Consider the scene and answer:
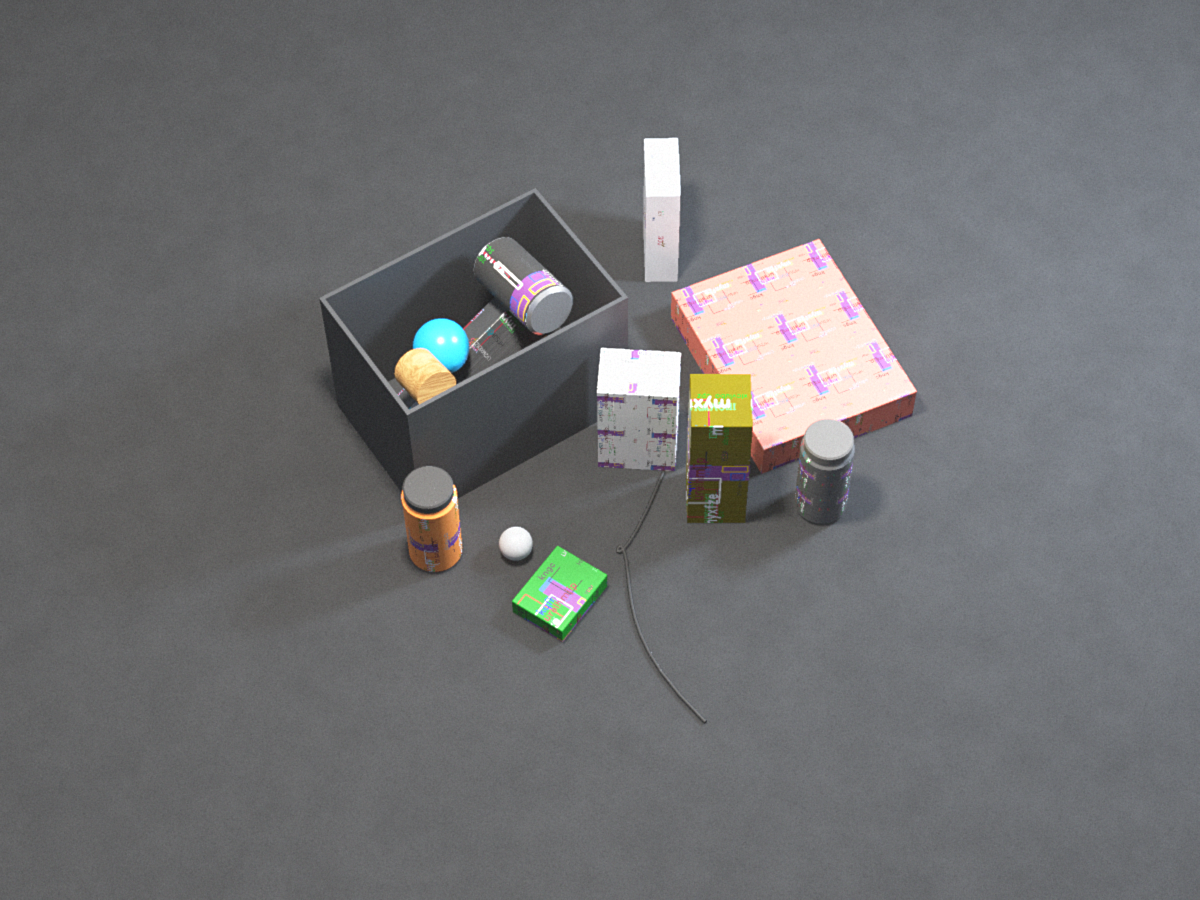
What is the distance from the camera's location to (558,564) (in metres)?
2.798

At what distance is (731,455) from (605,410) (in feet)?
0.551

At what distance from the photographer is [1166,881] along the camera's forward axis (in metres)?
2.599

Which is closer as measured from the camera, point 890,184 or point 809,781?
point 809,781

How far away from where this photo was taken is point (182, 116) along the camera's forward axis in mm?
3229

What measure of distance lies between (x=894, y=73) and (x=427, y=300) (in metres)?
0.789

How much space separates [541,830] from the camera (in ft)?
8.655

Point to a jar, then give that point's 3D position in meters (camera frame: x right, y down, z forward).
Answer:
[431, 519], at (-0.193, 0.080, 2.722)

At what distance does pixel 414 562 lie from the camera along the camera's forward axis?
2822mm

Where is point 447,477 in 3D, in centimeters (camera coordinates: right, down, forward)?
(-17.5, 3.2, 272.8)

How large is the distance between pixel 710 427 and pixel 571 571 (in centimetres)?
25.3

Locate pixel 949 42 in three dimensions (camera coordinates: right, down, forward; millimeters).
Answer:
(484, -564, 3295)

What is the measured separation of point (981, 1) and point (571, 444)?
37.00 inches

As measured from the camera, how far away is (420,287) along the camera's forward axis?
2.870 meters

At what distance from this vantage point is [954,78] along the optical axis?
10.688ft

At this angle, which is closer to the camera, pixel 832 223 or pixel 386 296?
pixel 386 296

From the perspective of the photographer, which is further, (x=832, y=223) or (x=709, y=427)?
(x=832, y=223)

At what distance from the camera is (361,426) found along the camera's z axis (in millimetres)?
2904
